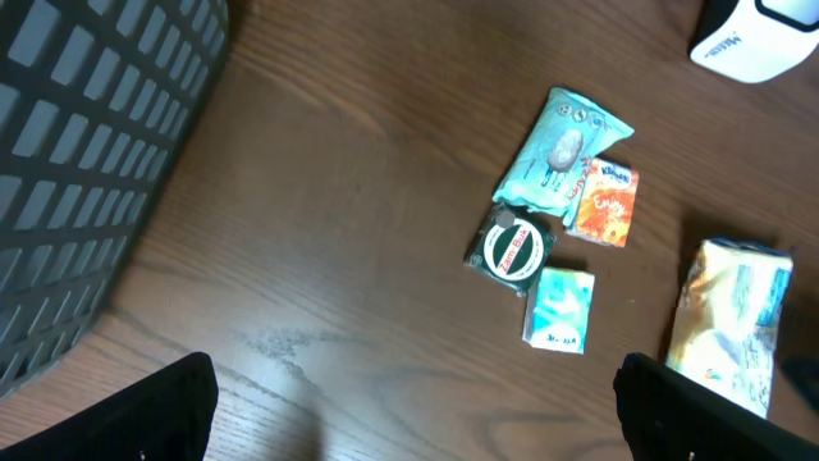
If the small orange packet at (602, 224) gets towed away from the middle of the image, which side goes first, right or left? Right.
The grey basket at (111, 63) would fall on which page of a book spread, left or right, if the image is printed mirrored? Right.
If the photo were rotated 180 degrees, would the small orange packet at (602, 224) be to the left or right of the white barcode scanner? Right.
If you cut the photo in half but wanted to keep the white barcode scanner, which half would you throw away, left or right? Left.
